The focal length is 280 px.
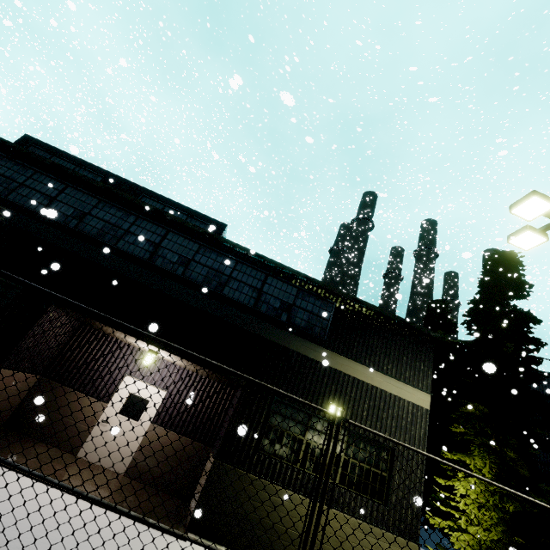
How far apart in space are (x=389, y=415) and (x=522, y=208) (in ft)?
23.1

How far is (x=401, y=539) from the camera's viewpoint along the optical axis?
7.38m

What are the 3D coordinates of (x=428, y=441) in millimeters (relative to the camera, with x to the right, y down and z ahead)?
(9247, 10025, 16578)

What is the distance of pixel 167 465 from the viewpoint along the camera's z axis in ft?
28.0

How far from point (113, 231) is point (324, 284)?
7593 millimetres

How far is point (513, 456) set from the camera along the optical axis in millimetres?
9711

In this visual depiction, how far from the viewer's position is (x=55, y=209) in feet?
30.6

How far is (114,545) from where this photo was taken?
4906 mm

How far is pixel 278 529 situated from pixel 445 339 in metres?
18.5

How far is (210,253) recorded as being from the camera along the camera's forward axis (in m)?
9.88

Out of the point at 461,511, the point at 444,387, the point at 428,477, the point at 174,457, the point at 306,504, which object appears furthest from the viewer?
the point at 444,387

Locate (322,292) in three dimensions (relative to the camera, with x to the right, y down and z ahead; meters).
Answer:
(1.75, 0.64, 10.06)

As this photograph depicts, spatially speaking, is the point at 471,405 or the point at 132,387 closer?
the point at 132,387

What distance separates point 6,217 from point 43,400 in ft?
29.2

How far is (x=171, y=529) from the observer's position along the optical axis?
2707 millimetres

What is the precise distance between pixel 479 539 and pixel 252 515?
8.04m

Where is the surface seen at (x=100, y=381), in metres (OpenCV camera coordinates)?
(-5.78, 3.51, 9.09)

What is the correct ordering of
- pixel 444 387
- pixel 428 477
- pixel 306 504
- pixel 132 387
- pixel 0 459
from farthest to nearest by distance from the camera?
1. pixel 444 387
2. pixel 428 477
3. pixel 132 387
4. pixel 306 504
5. pixel 0 459

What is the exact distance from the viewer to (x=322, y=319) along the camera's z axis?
9766 mm

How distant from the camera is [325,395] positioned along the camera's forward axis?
8.53 meters

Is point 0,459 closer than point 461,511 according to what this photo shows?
Yes

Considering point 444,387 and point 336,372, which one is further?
point 444,387

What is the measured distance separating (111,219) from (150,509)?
8647mm
